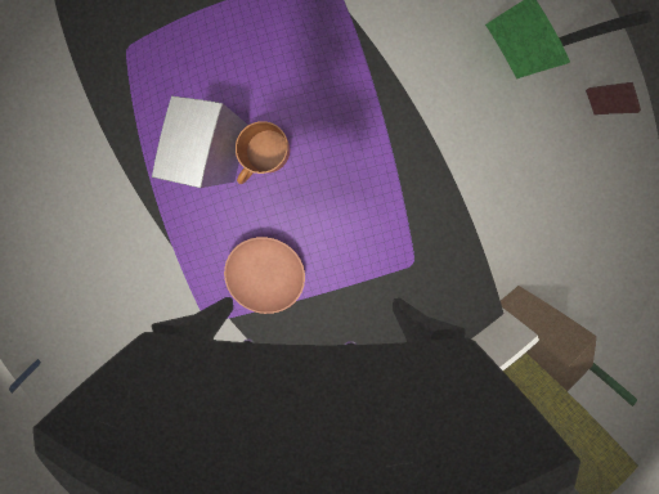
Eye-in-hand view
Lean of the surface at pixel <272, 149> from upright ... 90°
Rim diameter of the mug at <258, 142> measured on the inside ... 2.8in
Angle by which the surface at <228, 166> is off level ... 90°
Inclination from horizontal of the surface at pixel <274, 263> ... 1°
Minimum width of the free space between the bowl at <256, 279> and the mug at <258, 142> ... 3.5in
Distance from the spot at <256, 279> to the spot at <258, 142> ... 9.5in
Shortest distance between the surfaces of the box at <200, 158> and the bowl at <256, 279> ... 3.8in
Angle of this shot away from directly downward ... 17°
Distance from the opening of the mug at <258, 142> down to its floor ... 2.9in
